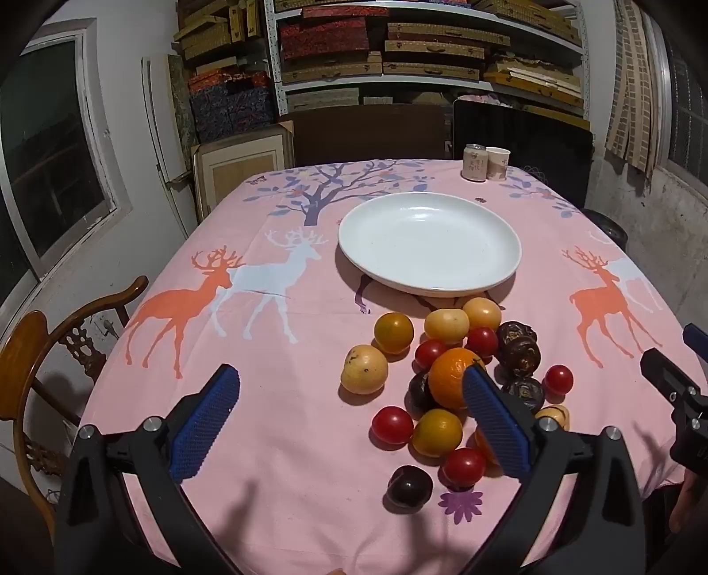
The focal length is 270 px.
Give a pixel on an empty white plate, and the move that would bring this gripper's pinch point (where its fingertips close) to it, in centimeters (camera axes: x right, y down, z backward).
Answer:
(429,243), offset (11.6, -10.5, -25.1)

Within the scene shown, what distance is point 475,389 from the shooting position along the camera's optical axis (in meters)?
0.092

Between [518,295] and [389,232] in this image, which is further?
[389,232]

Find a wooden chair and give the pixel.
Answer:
(22, 361)

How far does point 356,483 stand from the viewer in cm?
16.2

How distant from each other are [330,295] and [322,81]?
4.518 ft

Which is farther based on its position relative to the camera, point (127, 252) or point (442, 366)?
point (127, 252)

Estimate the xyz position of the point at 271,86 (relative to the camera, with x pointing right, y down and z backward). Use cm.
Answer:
(-44.5, -116.8, -118.1)

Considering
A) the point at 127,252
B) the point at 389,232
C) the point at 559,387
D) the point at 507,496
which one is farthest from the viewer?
the point at 127,252

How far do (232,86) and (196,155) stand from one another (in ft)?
1.634

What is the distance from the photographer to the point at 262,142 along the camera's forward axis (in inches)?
50.30

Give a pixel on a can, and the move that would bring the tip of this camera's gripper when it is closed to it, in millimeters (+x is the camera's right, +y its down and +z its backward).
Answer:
[475,163], offset (310, -351, -438)

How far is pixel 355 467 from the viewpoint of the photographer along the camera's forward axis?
0.567ft

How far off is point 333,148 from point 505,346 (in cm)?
141.1

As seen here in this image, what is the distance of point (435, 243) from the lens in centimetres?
37.9

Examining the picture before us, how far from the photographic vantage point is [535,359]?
7.75 inches

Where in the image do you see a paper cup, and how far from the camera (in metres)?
[498,164], 0.569 metres

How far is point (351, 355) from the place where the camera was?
216mm

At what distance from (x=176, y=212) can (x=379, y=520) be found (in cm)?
171.9

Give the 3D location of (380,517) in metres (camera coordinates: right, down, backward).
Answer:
(0.021, 0.156, -0.139)

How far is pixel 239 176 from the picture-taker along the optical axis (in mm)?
1368
